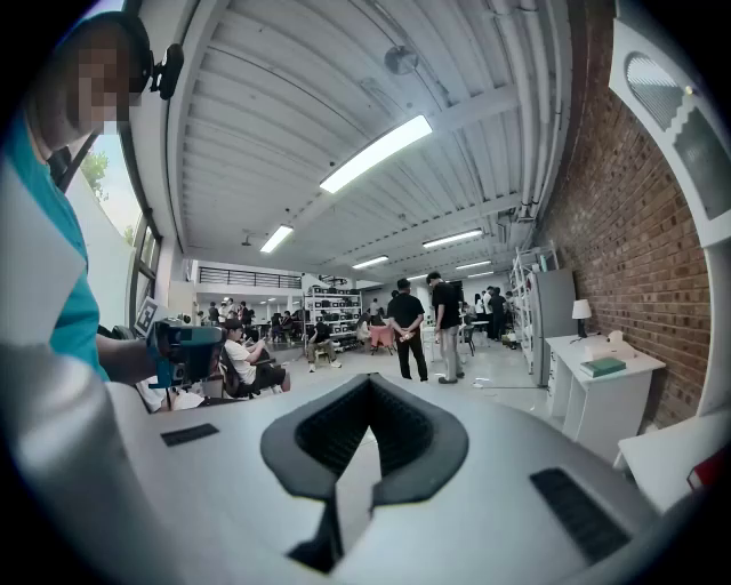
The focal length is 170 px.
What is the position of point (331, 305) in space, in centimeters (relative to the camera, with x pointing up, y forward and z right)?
(-39.2, 527.6, -120.1)

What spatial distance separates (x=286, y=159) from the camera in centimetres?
154.7

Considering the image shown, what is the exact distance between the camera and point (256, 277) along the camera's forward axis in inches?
200.73

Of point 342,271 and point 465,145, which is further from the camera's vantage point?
point 342,271

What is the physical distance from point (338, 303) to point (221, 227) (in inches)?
146.12

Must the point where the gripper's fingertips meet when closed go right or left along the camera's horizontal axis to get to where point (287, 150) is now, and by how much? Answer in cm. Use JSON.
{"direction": "left", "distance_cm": 87.6}

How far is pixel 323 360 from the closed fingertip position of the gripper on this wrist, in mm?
4870

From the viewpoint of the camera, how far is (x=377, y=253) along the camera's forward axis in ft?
14.552

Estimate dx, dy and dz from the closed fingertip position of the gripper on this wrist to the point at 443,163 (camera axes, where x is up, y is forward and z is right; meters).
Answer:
(1.637, 1.649, 0.901)

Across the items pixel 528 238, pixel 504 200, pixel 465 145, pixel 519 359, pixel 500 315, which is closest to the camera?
pixel 465 145

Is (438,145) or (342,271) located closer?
(438,145)

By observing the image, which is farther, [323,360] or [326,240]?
[323,360]

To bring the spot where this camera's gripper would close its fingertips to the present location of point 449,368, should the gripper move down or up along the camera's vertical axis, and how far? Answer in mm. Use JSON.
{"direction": "down", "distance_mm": 1122}

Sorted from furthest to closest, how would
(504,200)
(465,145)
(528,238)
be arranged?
1. (528,238)
2. (504,200)
3. (465,145)

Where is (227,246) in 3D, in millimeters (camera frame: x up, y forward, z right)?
(1079, 3279, -3292)

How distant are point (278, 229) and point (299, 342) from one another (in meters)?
3.883

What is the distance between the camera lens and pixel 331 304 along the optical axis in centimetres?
528.1

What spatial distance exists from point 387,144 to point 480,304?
211.13 inches

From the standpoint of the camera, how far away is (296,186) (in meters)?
2.016

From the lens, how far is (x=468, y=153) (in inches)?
60.86

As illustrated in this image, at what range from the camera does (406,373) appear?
2.682 metres

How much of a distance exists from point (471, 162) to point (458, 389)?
3.026m

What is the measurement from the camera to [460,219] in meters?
2.831

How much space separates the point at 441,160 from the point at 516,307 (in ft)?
13.534

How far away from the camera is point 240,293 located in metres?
4.871

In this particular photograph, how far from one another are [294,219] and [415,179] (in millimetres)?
2073

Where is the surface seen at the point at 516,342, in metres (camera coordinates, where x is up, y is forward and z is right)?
(-1.159, 3.307, 3.436)
